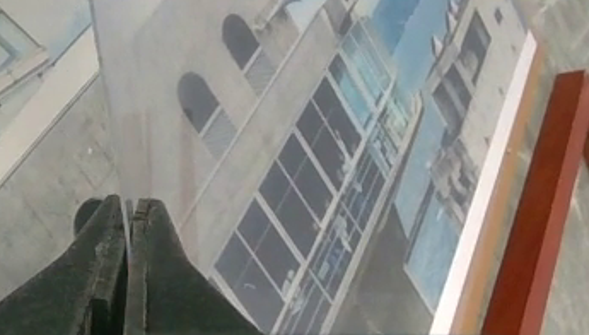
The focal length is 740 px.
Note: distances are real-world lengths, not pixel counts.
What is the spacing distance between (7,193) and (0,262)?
18mm

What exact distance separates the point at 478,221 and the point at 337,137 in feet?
0.435

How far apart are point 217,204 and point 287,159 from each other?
4.5cm

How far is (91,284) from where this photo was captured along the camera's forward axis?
9.4 cm

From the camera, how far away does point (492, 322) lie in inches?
15.97

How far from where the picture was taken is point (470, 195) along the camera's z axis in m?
0.410

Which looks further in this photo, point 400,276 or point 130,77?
point 400,276

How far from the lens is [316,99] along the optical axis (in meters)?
0.307

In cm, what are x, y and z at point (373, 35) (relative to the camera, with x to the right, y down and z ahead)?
(3.5, -6.1, 35.0)

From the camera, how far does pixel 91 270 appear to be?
99 millimetres

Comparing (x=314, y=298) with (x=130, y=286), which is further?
(x=314, y=298)

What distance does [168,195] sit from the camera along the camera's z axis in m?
0.232

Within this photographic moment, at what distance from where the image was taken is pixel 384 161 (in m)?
0.343

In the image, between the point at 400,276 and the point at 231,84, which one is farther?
the point at 400,276

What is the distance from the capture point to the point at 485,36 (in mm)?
457

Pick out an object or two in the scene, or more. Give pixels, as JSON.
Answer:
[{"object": "clear sheet", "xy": [149, 41]}]

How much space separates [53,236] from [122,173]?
3.1cm

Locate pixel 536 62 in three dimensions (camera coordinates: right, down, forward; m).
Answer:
(0.157, -0.070, 0.521)
